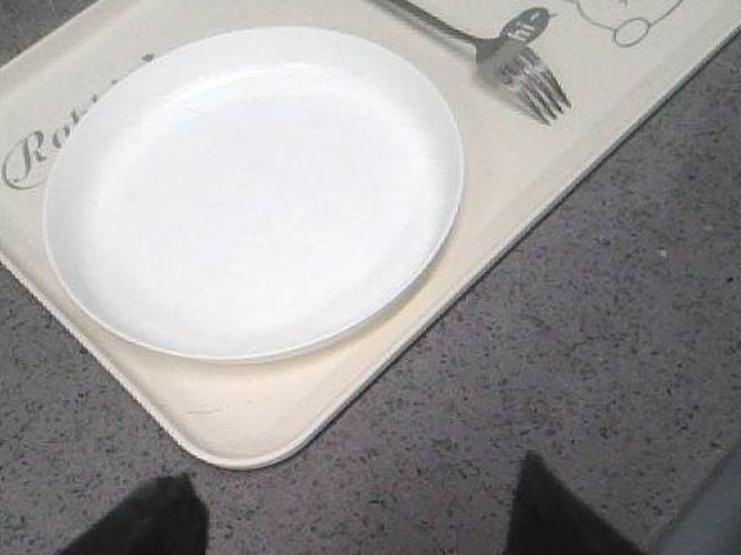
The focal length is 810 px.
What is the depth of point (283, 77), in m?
0.402
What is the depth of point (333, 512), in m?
0.298
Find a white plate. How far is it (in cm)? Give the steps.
Position in the image: (257, 192)
Edges: (47, 194), (460, 194)
Size in pixels = 460 - 47 = 413 px
Real size ~ 18.2 cm
Depth = focal length * real size / size in pixels = 810 * 18.2 / 413 = 35.7 cm
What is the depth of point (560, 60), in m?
0.391
